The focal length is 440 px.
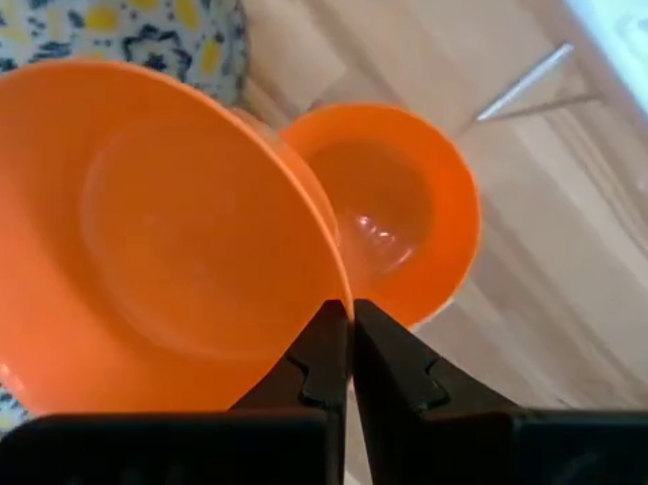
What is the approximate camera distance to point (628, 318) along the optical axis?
27.1 centimetres

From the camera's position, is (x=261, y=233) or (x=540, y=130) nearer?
(x=261, y=233)

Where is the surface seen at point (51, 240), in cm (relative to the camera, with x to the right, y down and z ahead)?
(-9.1, -0.1, 14.3)

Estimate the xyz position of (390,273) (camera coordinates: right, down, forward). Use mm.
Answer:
(40, 18, 266)

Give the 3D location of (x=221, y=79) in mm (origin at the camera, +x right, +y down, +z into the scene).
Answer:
(-53, -84, 225)

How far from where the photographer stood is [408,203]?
0.257 m

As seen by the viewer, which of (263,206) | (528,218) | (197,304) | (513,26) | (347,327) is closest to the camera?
(347,327)

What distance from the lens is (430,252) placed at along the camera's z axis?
0.253m

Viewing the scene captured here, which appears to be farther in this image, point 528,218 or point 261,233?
point 528,218

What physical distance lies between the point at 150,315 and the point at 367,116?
0.135 m

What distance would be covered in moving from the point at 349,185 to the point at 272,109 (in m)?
0.062

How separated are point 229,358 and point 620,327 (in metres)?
0.245

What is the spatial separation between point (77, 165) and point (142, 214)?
0.98 inches

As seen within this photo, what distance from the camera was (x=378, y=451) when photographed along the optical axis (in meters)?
0.076

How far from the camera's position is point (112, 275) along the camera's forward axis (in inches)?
6.08

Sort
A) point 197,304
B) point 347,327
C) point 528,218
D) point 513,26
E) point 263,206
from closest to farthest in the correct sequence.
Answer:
point 347,327 < point 263,206 < point 197,304 < point 513,26 < point 528,218

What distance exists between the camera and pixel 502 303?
27.2cm

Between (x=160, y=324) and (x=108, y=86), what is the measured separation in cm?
8.6

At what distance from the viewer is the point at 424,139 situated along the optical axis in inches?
8.66

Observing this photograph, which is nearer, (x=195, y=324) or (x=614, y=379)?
(x=195, y=324)

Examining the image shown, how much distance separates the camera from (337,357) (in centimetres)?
7.3

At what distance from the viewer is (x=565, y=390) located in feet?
0.928

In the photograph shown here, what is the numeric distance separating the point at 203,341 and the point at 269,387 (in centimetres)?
10.3
